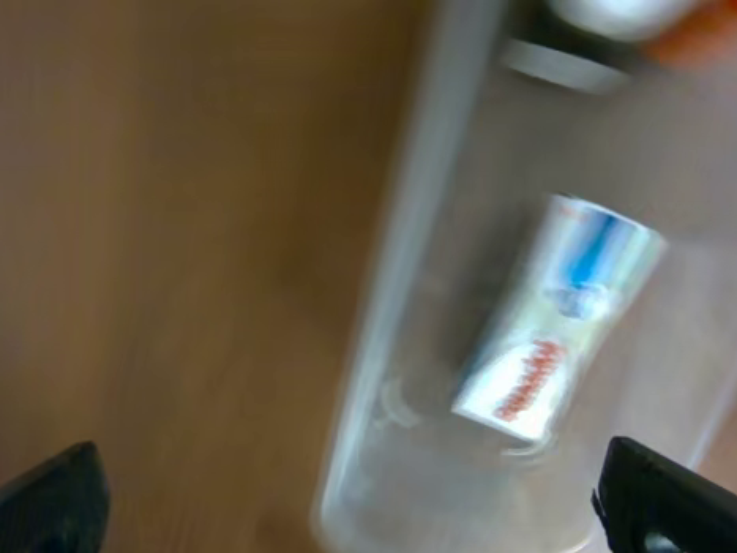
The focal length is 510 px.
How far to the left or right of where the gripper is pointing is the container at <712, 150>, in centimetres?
Right by 17.6 centimeters

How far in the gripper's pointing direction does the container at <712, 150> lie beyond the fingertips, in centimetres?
18.5 centimeters

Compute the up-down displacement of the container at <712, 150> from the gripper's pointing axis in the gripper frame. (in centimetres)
Up by 2.1 centimeters

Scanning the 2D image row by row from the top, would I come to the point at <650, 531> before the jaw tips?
No

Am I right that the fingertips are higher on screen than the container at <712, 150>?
No

